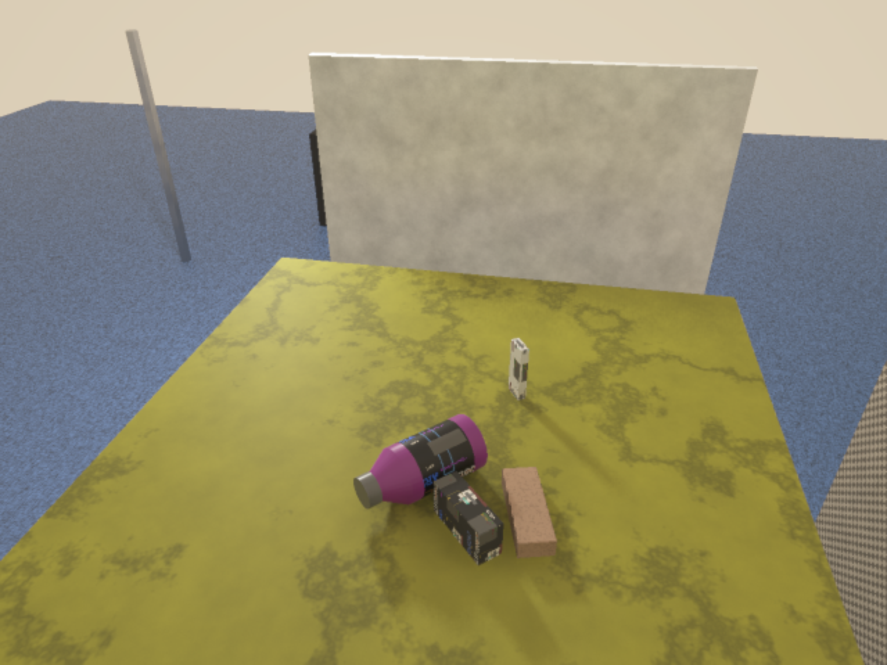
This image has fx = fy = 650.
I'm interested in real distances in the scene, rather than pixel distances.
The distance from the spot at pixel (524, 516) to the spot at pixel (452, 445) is 89 millimeters.
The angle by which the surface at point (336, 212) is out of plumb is 0 degrees.
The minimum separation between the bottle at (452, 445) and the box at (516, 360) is 104 millimeters.
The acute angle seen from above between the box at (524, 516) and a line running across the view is 86 degrees.
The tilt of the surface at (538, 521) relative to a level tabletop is 0 degrees.
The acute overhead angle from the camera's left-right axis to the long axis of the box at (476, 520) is 58 degrees.
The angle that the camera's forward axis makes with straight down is 57 degrees.
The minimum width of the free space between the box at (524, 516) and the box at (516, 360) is 123 millimeters.
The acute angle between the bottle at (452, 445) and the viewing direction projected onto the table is 55 degrees.
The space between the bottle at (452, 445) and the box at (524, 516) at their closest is 16 millimeters.
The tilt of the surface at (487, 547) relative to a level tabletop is 90 degrees.
